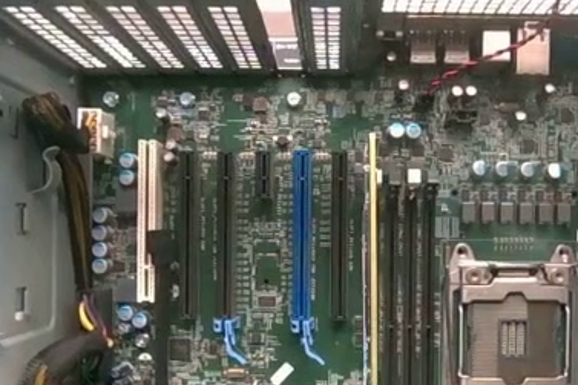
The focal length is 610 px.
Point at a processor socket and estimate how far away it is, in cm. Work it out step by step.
Position in the image: (512, 315)
Edge pixels: (443, 337), (572, 337)
Size in the image = 572 - 443 = 129 px
Actual size ≈ 7.2 cm
Distance from the camera = focal length · actual size / size in the image = 610 · 7.2 / 129 = 34.0 cm
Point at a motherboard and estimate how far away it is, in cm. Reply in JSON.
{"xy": [468, 210], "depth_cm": 32.5}
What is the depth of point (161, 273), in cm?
31.4
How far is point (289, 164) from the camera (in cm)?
33.1
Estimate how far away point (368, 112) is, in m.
0.331
